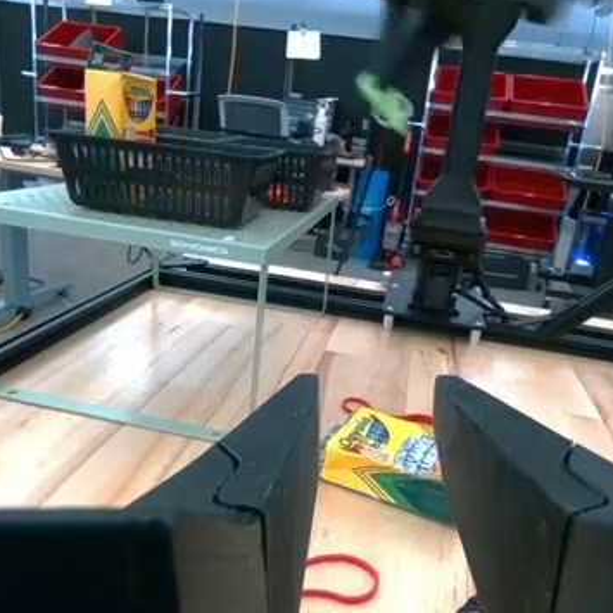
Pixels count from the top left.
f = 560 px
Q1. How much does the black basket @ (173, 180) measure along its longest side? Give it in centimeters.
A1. 15.4 centimeters

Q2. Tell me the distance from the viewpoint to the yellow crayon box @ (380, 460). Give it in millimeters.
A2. 376 millimeters

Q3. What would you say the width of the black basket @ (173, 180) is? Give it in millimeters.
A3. 55 millimeters

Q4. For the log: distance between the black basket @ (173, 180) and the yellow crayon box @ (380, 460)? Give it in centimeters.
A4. 24.1 centimeters

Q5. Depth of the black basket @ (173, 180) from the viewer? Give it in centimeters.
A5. 39.3 centimeters

